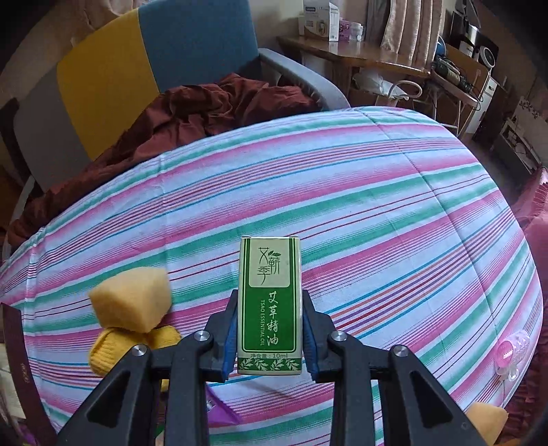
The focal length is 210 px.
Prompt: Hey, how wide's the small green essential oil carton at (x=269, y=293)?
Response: roughly 3.0 cm

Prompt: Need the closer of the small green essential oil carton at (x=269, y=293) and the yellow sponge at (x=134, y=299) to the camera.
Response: the small green essential oil carton

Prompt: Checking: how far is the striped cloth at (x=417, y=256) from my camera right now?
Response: roughly 20.2 cm

